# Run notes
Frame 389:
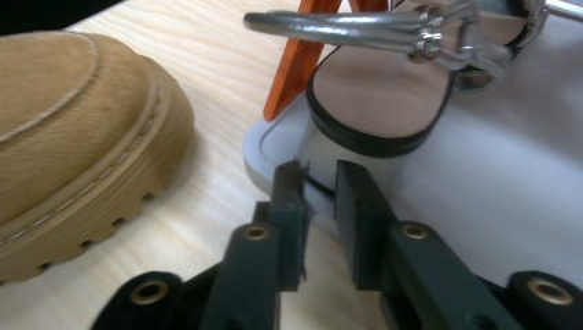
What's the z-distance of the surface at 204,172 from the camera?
16.2 centimeters.
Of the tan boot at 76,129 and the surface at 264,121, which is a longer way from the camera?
The surface at 264,121.
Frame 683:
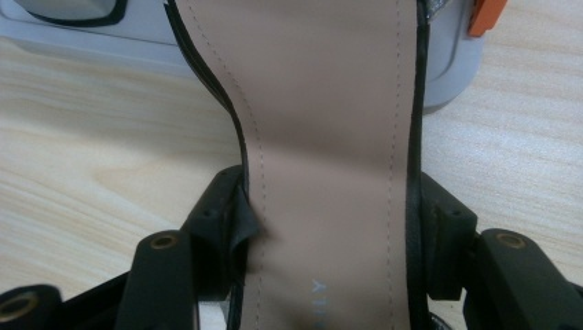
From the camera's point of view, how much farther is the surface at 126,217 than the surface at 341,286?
6.8 centimeters.
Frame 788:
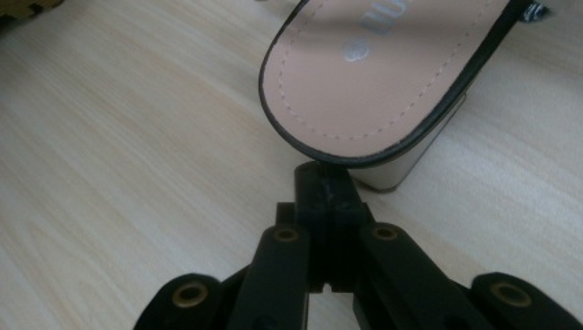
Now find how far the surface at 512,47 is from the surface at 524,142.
3.9 centimeters.
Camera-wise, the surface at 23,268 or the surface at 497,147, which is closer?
The surface at 497,147.
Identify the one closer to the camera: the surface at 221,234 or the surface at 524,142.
The surface at 524,142.
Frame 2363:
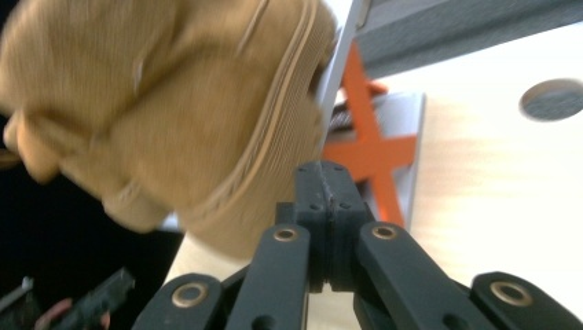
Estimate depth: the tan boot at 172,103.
15.3 centimeters.
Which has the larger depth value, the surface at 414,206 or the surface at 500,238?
The surface at 414,206.
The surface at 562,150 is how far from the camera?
25.4 centimeters.
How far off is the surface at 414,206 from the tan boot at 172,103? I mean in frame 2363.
26.2 centimeters.
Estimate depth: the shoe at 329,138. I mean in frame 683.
7.8 centimeters.
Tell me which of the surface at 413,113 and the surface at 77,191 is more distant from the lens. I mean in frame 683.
The surface at 77,191.
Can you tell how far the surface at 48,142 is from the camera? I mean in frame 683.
15.2 centimeters.
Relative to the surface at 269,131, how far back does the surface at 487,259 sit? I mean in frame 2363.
9.0 centimeters.
